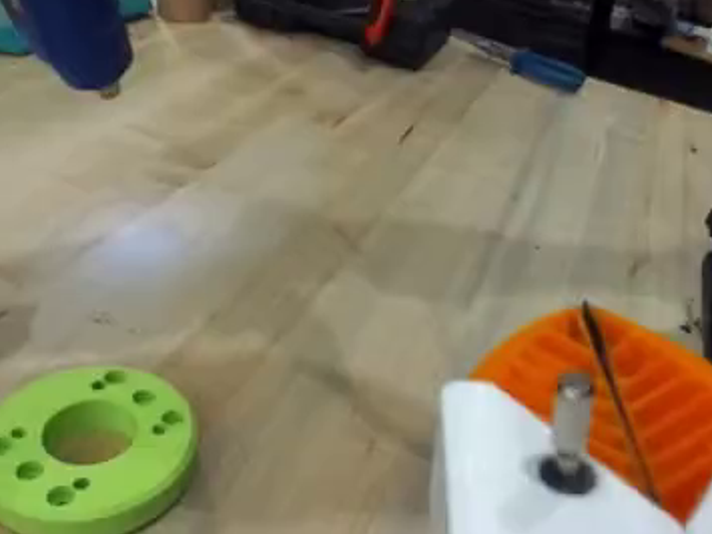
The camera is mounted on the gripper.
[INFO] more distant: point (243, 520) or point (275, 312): point (275, 312)
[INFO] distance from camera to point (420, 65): 83.2 cm
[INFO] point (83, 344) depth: 40.1 cm
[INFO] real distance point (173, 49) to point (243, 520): 57.7 cm
